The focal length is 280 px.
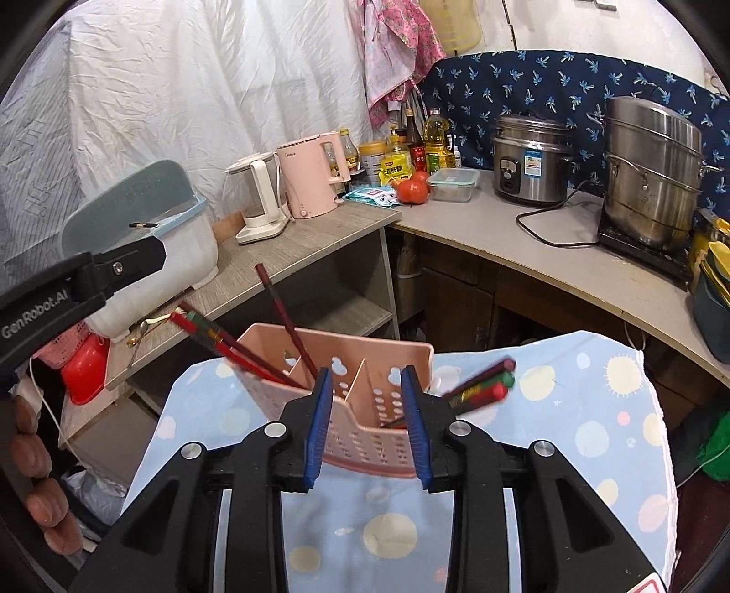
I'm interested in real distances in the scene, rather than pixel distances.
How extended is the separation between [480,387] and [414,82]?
4.144 feet

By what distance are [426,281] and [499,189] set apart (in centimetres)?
38.9

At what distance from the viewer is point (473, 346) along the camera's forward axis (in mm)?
923

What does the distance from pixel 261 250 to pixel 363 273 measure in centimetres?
37.9

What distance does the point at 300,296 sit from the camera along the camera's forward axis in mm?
1065

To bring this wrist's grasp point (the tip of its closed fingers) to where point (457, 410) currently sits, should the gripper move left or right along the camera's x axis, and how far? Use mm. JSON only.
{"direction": "right", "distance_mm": 44}

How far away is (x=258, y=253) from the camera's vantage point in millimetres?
651

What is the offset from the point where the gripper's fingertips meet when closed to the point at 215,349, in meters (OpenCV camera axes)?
(-0.108, -0.006, 0.048)

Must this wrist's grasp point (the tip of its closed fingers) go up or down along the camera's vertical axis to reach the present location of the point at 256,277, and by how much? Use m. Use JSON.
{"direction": "up", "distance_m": 0.099}

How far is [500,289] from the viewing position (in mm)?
659

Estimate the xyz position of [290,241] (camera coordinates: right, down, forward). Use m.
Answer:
(-0.188, -0.160, 0.670)

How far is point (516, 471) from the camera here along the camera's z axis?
0.062m

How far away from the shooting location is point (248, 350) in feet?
0.687

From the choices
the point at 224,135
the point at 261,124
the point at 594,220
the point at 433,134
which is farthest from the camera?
the point at 433,134

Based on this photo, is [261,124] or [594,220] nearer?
[594,220]

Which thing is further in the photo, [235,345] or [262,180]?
[262,180]

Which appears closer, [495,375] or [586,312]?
[495,375]

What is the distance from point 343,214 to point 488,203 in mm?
423

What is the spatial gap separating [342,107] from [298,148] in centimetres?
37.8

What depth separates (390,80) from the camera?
0.862 m

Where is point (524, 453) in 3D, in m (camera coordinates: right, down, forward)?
(0.046, 0.043, 0.066)

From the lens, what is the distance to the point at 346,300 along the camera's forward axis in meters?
1.022

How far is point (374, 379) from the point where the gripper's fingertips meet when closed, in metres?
0.137

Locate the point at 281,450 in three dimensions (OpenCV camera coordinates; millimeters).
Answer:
(-24, 41, 71)

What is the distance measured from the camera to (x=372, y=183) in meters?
0.924

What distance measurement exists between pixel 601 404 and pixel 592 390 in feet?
0.079

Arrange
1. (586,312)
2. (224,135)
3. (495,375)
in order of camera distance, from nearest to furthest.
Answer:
(495,375), (586,312), (224,135)
